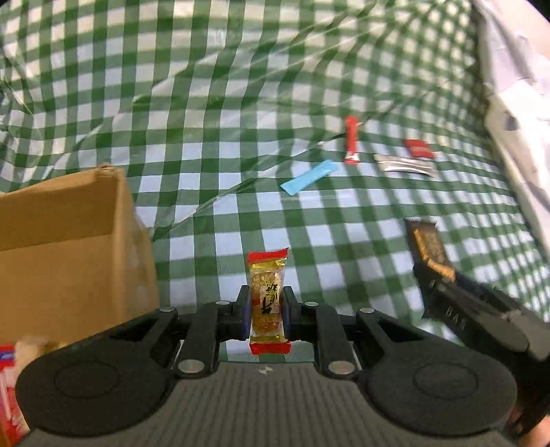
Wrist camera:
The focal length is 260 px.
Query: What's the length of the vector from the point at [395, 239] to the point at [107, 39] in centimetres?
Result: My estimate is 56.5 centimeters.
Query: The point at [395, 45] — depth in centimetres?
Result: Somewhere near 36.8 centimeters.
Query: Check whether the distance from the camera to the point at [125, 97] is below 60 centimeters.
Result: Yes
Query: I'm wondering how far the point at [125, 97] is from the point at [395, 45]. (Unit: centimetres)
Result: They're about 51.7 centimeters apart.
